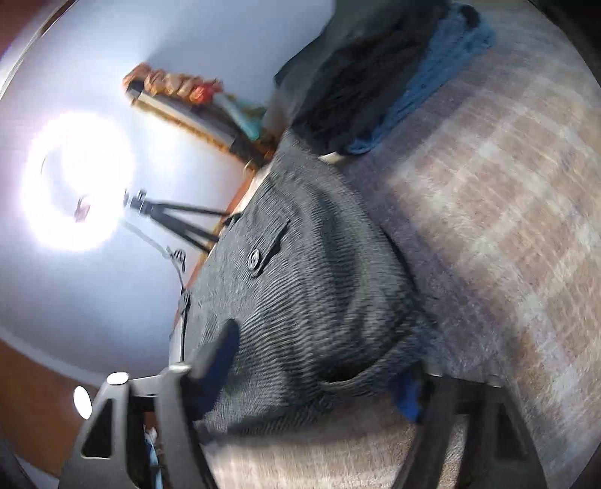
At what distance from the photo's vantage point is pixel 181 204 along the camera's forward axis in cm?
43.3

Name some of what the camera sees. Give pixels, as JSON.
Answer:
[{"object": "pants", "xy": [300, 293]}]

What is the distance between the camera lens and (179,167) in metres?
0.376

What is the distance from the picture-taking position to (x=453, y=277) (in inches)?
3.45

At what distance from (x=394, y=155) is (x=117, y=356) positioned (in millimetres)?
1374

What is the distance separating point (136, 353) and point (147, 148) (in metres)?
0.964

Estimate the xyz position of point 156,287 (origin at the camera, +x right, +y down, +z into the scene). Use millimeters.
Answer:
(-413, 76, 565)

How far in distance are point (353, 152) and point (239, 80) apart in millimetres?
293

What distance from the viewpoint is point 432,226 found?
0.104 meters

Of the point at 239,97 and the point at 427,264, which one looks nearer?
the point at 427,264

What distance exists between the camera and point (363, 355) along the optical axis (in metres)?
0.076

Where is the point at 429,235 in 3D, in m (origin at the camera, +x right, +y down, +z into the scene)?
(0.063, -0.013, 0.104)

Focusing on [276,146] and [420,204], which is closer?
[420,204]

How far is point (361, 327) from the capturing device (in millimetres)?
79

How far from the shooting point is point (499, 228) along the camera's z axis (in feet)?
0.243

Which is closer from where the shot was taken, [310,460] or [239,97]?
[310,460]

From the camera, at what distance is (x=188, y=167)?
1.255 ft

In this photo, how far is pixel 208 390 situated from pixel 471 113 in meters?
0.197
